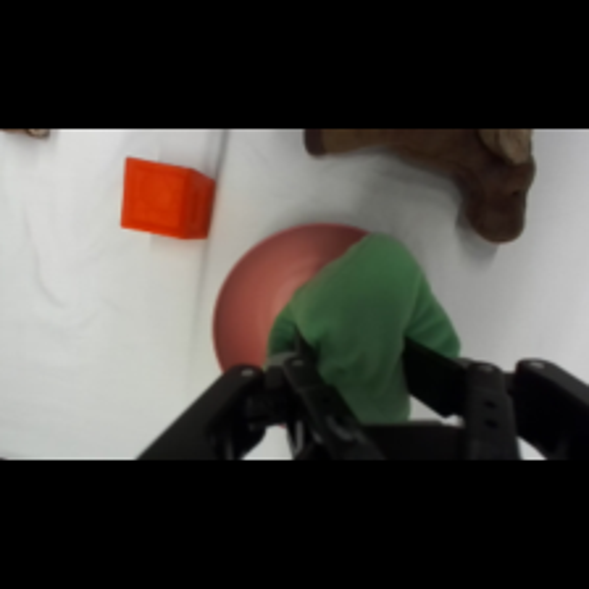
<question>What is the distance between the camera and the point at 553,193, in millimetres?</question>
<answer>The point at 553,193 sits about 281 millimetres away.</answer>
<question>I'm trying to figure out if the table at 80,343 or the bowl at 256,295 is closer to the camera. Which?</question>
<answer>Should be the bowl.</answer>
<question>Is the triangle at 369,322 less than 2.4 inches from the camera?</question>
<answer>No</answer>
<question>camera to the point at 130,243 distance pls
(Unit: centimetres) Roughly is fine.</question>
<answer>I'd estimate 31 centimetres.</answer>
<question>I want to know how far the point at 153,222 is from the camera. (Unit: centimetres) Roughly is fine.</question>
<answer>Roughly 26 centimetres.</answer>
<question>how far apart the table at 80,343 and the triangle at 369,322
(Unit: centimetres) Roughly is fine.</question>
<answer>~33 centimetres</answer>
